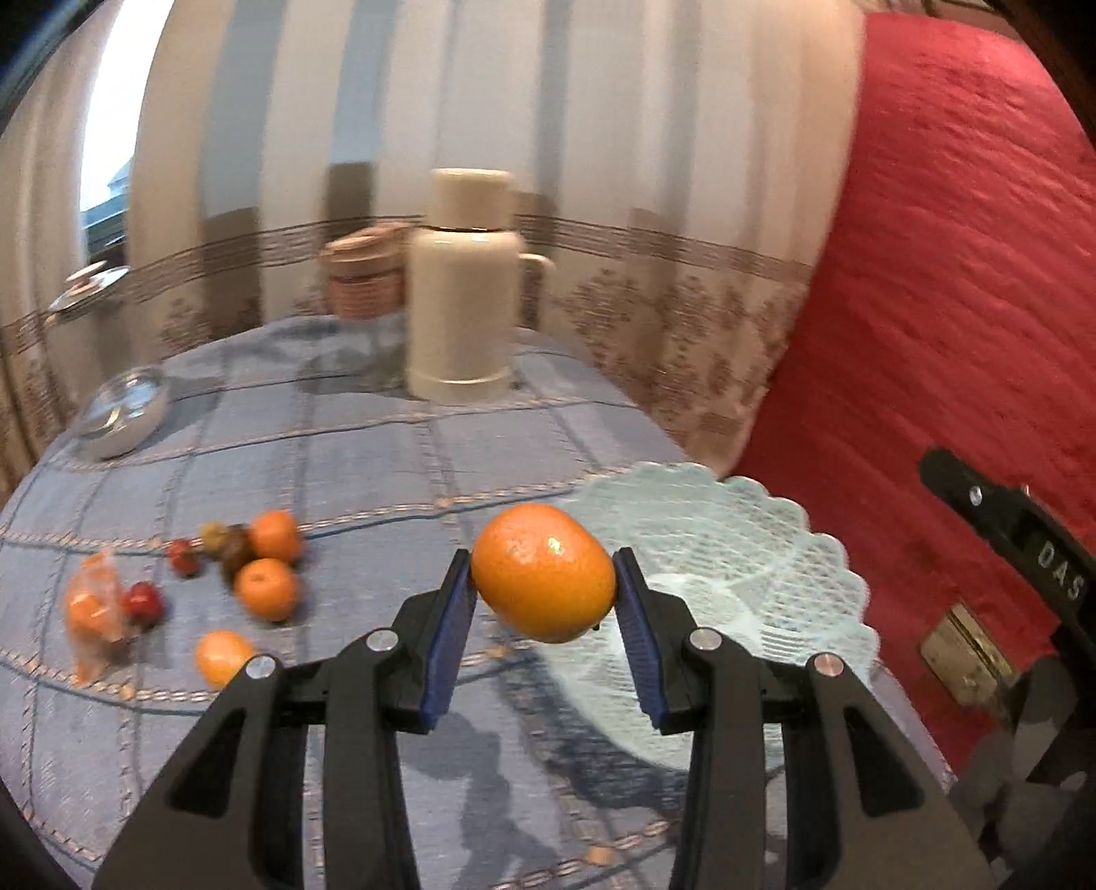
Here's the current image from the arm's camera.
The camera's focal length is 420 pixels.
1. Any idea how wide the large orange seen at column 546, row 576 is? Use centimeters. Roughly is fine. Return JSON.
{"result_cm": 4}
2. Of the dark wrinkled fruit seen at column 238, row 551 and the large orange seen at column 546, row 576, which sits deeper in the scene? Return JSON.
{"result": "dark wrinkled fruit"}
